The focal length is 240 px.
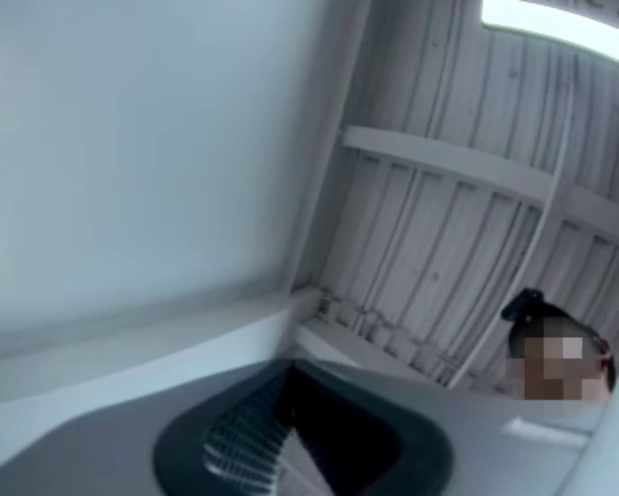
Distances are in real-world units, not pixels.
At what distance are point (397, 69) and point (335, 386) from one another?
1.97m

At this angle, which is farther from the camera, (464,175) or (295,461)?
(295,461)

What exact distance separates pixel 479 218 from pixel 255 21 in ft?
5.22

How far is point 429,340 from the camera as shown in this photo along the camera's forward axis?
1.55 m

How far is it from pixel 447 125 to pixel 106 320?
2164 millimetres

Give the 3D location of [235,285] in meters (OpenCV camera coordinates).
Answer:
(-0.456, 0.238, 1.448)

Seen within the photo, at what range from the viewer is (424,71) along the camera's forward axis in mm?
1335

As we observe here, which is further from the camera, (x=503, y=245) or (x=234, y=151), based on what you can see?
(x=503, y=245)

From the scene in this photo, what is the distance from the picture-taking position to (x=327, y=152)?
1461mm

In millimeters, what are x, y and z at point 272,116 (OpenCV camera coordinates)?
(-179, -681, 1132)

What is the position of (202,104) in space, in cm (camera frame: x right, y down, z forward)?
(-43.0, -59.3, 83.8)

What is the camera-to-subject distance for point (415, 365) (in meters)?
1.62

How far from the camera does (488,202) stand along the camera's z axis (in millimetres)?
1278

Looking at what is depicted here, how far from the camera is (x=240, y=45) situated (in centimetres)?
82.8

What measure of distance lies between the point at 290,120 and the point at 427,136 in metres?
0.89

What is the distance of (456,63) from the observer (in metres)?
1.21

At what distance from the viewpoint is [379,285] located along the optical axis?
1725mm

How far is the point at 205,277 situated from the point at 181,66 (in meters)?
1.02

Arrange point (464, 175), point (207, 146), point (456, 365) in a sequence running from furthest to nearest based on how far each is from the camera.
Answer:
point (456, 365) → point (464, 175) → point (207, 146)

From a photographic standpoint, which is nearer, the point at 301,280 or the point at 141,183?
the point at 141,183

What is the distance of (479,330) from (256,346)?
56.52 inches

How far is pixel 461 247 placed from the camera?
1399 millimetres

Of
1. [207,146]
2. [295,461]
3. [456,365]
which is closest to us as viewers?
[207,146]
